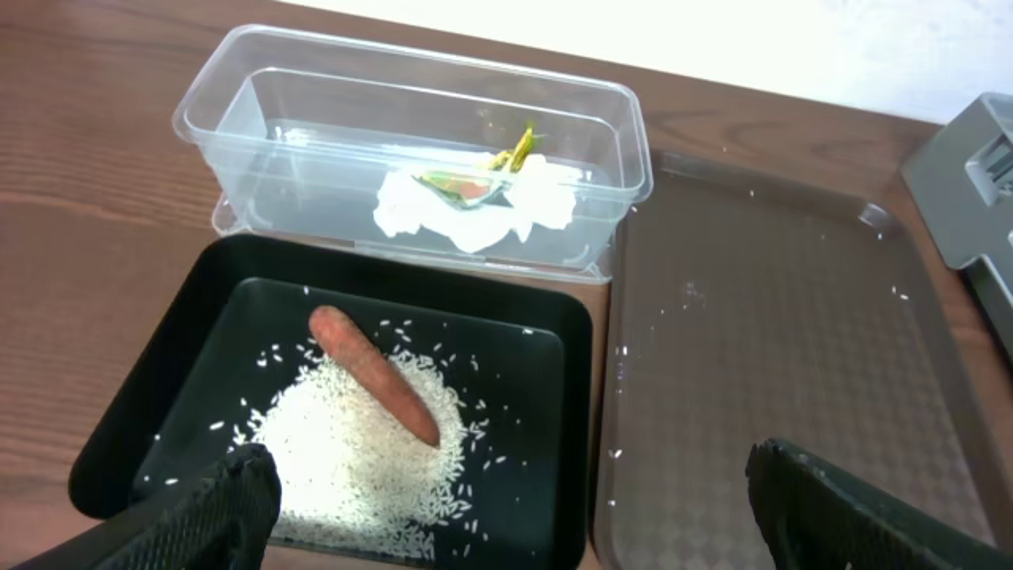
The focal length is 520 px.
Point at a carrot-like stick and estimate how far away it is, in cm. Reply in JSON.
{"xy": [342, 341], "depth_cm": 33.5}
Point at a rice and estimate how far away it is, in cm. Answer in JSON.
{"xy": [368, 480], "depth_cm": 31.4}
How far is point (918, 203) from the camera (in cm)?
55.7
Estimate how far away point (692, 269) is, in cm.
45.3
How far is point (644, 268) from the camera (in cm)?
44.6
